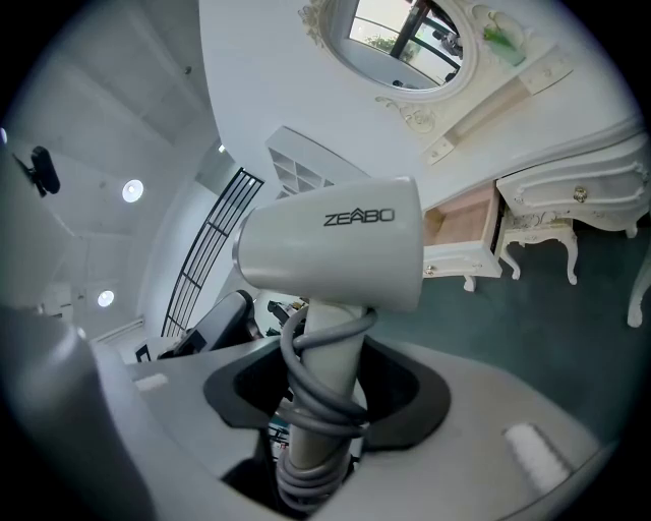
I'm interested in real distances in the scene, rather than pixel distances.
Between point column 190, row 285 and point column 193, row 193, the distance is 94.2 inches.
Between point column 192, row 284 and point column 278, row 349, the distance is 174.6 inches.
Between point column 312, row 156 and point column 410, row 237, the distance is 54.7 inches.
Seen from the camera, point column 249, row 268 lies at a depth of 4.0 inches.
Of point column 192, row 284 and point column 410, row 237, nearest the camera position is point column 410, row 237.
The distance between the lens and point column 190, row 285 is 121.0 inches.
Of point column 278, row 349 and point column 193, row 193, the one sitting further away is point column 193, row 193.
